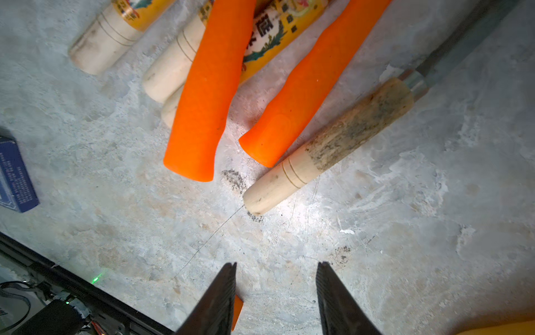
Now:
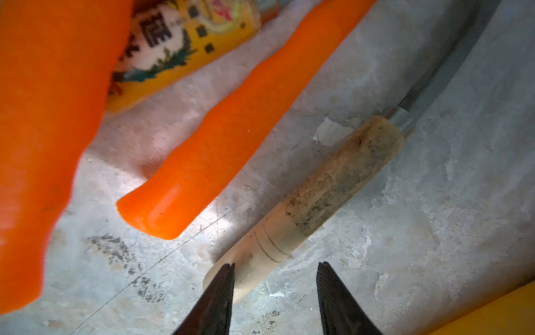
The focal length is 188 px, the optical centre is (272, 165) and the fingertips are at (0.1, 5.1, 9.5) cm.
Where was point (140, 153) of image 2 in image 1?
[250, 112]
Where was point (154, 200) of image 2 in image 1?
[258, 135]
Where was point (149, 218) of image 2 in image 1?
[256, 148]
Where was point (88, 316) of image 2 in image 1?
[221, 225]
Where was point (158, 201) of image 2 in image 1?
[260, 136]
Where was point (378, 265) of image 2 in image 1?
[458, 216]
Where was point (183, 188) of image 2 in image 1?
[276, 127]
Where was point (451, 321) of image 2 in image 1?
out of view
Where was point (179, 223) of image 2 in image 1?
[273, 154]
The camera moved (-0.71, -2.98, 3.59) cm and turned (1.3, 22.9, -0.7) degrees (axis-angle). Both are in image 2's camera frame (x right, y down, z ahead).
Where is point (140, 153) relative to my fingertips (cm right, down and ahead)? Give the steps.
In image 1: (250, 112)
Lens distortion: small, but non-square pixels can throw off triangulation
Depth by eye ≈ 9.2 cm
Right of the camera = (x − centre x) × depth ÷ focal length = (140 − 272) × 9.2 ÷ 188 = -6.5 cm
Down from the camera = (y − centre y) × depth ÷ focal length = (153 − 165) × 9.2 ÷ 188 = -0.6 cm
From the fingertips = (right, down, depth) − fingertips = (-6.5, -0.6, 9.2) − (0.1, 5.1, 9.5) = (-6.6, -5.7, -0.3) cm
Would the fingertips close on that exact spot? no
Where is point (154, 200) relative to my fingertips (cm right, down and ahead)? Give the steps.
In image 1: (258, 135)
Lens distortion: small, but non-square pixels can throw off triangulation
Depth by eye ≈ 8.0 cm
Right of the camera = (x − centre x) × depth ÷ focal length = (154 − 272) × 8.0 ÷ 188 = -5.0 cm
Down from the camera = (y − centre y) × depth ÷ focal length = (200 − 165) × 8.0 ÷ 188 = 1.5 cm
From the fingertips = (right, down, depth) − fingertips = (-5.0, 1.5, 8.0) − (0.1, 5.1, 9.5) = (-5.1, -3.6, -1.5) cm
Would the fingertips close on that exact spot? no
